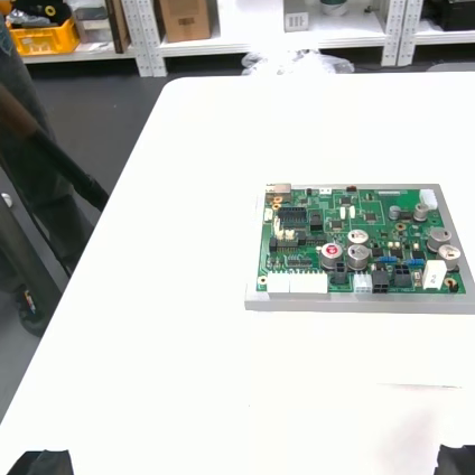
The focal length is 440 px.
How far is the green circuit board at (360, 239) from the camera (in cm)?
42.7
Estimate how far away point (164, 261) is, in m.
0.626
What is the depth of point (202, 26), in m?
2.414
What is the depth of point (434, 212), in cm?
44.8
